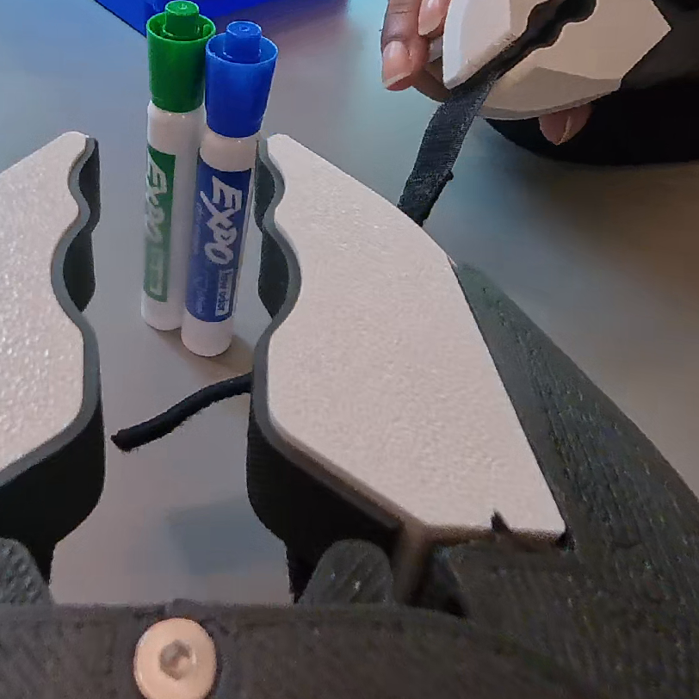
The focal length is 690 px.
what's the real distance the surface at (376, 372) to the surface at (225, 250)
No need to be exact.
=> Roughly 14 cm.
What's the range from the camera to the surface at (225, 250)? No need to be exact.
=> Roughly 21 cm.
What's the distance to the surface at (261, 91) from the camera position? No need to be exact.
=> Roughly 17 cm.
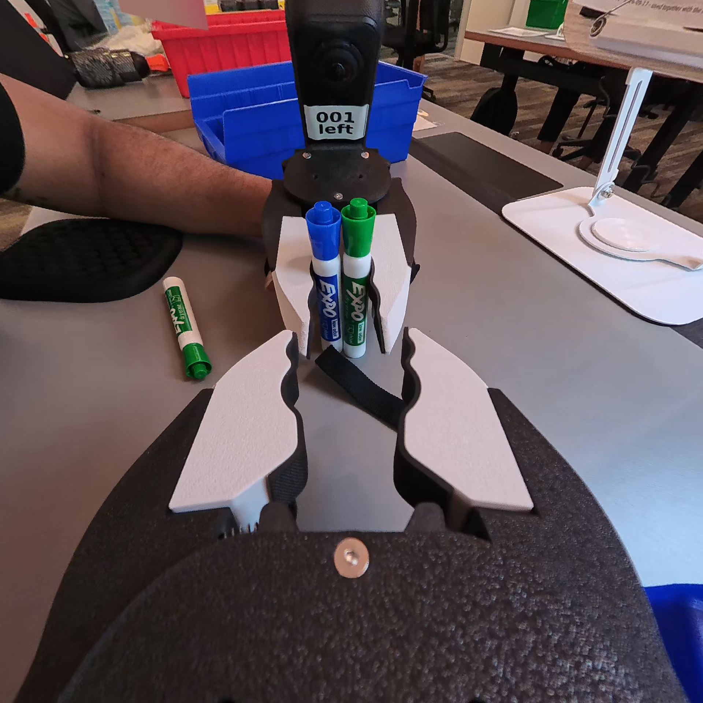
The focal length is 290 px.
what's the real distance the surface at (354, 87) to the surface at (461, 396)
No need to be exact.
=> Roughly 18 cm.
What's the range from the camera to the surface at (616, 510)? No need to be exact.
=> Roughly 17 cm.
What's the distance to the surface at (666, 123) from the camera position? No need to be exact.
=> Roughly 132 cm.
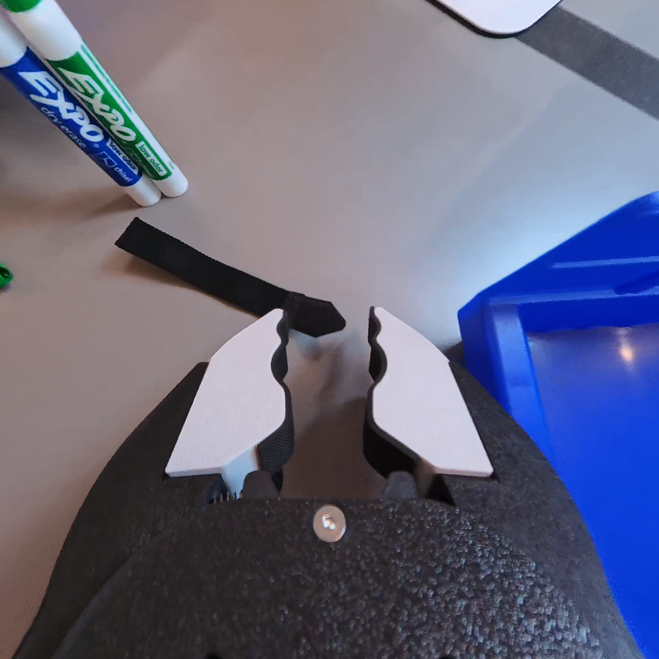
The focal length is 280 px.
what's the real distance the surface at (469, 307) to the surface at (8, 129)
No need to be exact.
=> Roughly 34 cm.
What's the range from the camera to the surface at (514, 277)? No need to be exact.
=> Roughly 10 cm.
What's the distance to the surface at (307, 473) from the camera position? No need to be exact.
=> Roughly 15 cm.
